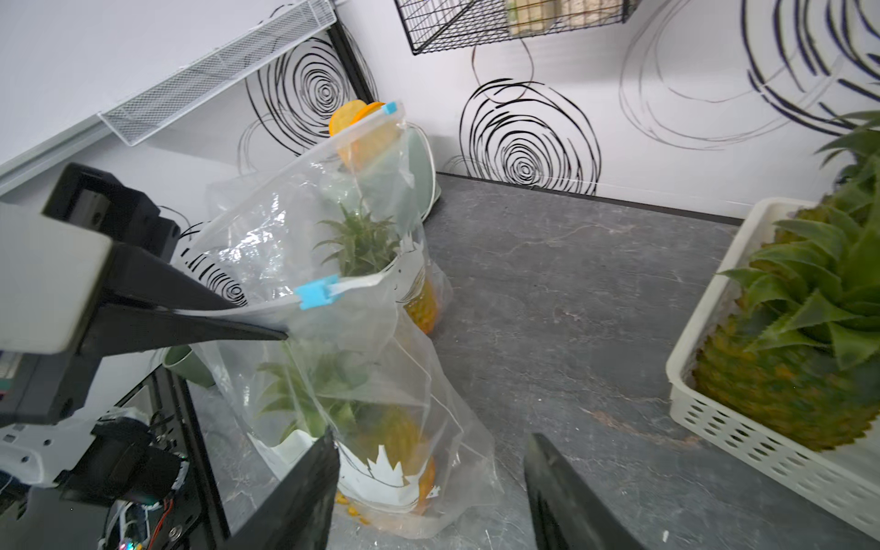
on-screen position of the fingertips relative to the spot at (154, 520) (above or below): Above.
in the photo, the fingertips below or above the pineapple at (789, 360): Below.
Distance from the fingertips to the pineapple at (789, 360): 263 mm.
